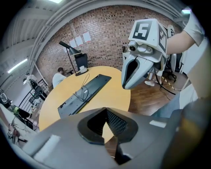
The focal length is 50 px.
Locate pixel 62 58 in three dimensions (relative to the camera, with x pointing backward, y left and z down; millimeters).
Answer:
(-1575, 1790, -1055)

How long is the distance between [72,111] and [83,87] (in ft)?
0.582

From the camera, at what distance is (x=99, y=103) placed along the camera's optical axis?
0.808 ft

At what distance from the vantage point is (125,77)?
0.154m

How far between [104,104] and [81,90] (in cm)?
19.8

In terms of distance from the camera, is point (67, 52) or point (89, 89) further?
point (67, 52)

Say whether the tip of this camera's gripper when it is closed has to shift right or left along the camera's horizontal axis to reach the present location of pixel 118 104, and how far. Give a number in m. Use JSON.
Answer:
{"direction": "right", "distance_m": 0.054}

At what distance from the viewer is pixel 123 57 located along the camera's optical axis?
4.738 ft

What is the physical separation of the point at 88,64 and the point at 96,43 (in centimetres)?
80.0

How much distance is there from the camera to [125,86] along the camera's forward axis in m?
0.144

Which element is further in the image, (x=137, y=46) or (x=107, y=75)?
(x=107, y=75)

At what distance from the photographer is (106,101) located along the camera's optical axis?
0.817ft

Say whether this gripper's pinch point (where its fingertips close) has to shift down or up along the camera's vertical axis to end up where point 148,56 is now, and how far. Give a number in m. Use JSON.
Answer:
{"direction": "up", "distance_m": 0.117}

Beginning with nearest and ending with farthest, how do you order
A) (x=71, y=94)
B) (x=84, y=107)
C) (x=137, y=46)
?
(x=137, y=46) < (x=84, y=107) < (x=71, y=94)

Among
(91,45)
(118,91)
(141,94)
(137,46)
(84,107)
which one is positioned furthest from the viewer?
(91,45)

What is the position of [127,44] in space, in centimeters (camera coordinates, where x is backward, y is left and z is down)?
(-124.4, -70.9, -122.3)

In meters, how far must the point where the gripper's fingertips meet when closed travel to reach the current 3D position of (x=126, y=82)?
0.086

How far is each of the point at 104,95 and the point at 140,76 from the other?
0.216 metres

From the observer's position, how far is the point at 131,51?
12.0 centimetres

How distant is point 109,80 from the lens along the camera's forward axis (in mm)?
387

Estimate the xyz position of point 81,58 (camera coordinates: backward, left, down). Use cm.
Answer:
(-119.9, 63.1, -69.4)

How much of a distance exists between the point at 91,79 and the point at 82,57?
3.554ft

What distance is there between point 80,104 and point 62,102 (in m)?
0.220

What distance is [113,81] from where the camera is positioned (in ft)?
1.225

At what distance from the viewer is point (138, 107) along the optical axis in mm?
825

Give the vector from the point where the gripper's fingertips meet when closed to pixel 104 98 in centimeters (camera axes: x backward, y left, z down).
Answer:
(-15.6, 1.2, 2.8)
